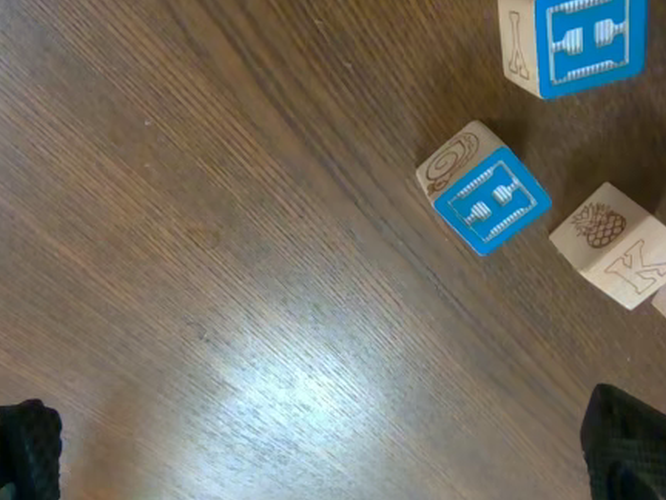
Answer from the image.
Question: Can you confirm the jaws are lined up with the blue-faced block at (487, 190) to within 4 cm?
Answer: no

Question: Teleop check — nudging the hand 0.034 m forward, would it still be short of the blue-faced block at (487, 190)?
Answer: yes

